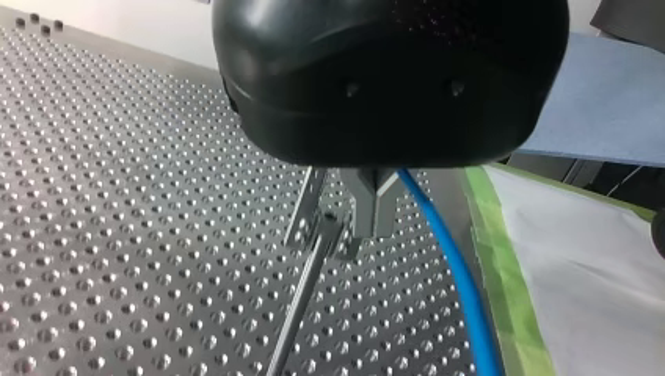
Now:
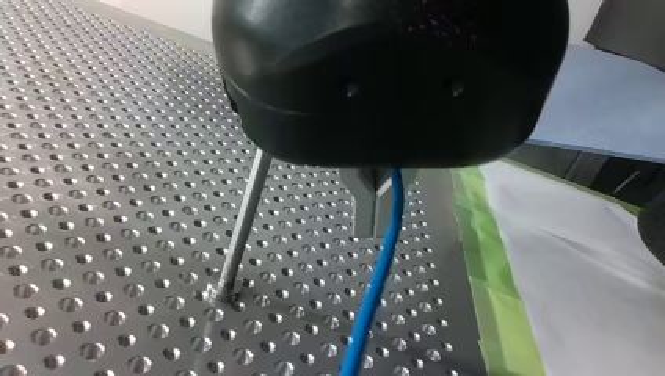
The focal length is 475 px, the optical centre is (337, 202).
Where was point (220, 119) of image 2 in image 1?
[240, 173]
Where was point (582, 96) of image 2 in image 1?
[592, 95]
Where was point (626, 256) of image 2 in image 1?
[642, 272]
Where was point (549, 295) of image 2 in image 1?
[574, 339]
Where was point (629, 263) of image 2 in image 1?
[646, 281]
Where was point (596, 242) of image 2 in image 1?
[613, 261]
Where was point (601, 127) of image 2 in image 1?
[613, 131]
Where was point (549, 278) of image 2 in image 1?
[572, 317]
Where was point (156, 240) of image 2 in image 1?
[200, 340]
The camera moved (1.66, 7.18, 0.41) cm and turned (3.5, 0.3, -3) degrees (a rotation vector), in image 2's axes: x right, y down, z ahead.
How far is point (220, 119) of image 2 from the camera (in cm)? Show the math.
In image 1: (240, 173)
Lens distortion: small
Corrected for the turn = (240, 173) rotated by (-3.5, -0.3, 3) degrees = (239, 197)
Shift in y = 197 − 119 = 78 px
Pixels from centre = 197 − 202 = -5 px
Depth = (focal length × move down − pixels from centre × move ahead) / shift = (475 × 7.18 − (-5) × 0.41) / 78 = (3410.5 − (-2.05)) / 78 = 3412.55 / 78 = 43.8 cm
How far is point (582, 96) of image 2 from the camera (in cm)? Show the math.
In image 1: (592, 95)
Lens distortion: small
Corrected for the turn = (592, 95) rotated by (-3.5, -0.3, 3) degrees = (590, 139)
Shift in y = 139 − 96 = 43 px
Pixels from centre = 139 − 202 = -63 px
Depth = (focal length × move down − pixels from centre × move ahead) / shift = (475 × 7.18 − (-63) × 0.41) / 43 = (3410.5 − (-25.83)) / 43 = 3436.33 / 43 = 79.9 cm
